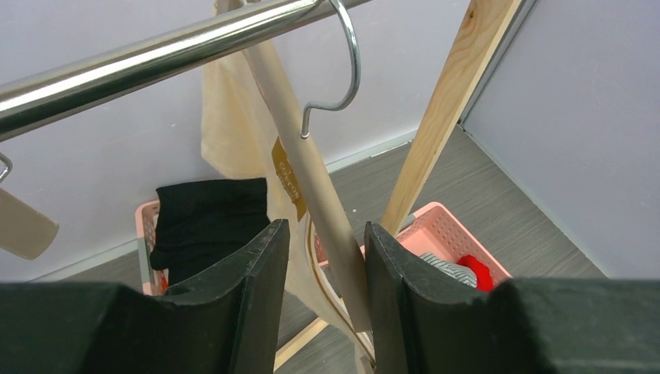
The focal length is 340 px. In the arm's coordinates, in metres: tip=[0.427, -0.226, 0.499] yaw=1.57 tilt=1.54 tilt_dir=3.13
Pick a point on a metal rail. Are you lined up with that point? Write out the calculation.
Metal rail: at (156, 54)
Where the gripper would land, going straight down: (324, 229)
Offset right in the picture ~ -0.049 m
Offset up in the picture ~ -0.003 m
Picture right, in the arm's axes = (cos(yaw), sin(yaw)) = (cos(1.57), sin(1.57)) = (0.001, 1.000)
Picture up, in the arm's axes = (-sin(yaw), cos(yaw)) = (-1.000, 0.001)
Move = offset right * picture right + offset up * picture up = -0.049 * (0.001, 1.000) + (-0.003) * (-1.000, 0.001) = (0.003, -0.049) m
Goal = tip + move = (0.427, -0.226) + (0.003, -0.049) = (0.430, -0.275) m
Length of the move = sqrt(0.003**2 + (-0.049)**2) = 0.049 m
Lined up (within 0.02 m)? 0.049 >= 0.02, so no
